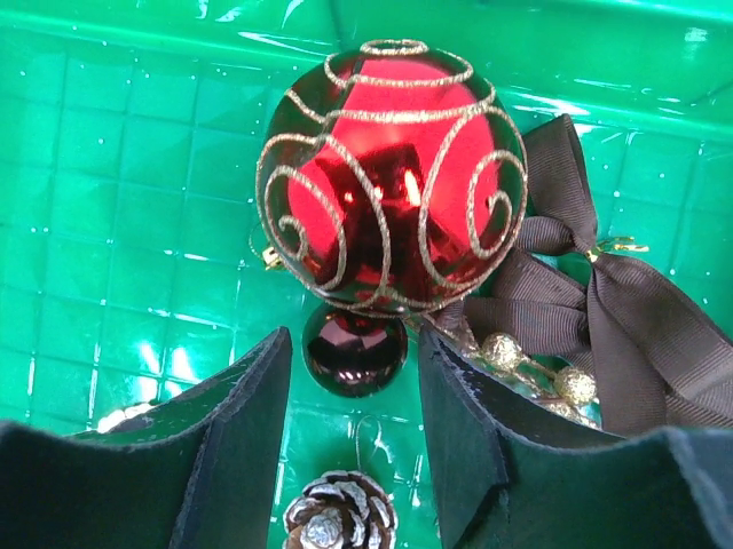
Give the lateral move that would center the gripper on the gold glitter ball @ (574, 383). 0.072m right
Estimate the straight-line distance from the gripper tips to the dark red bauble @ (355, 353). 0.014m
Distance of the gold glitter ball @ (574, 383) from the lens? 0.146m
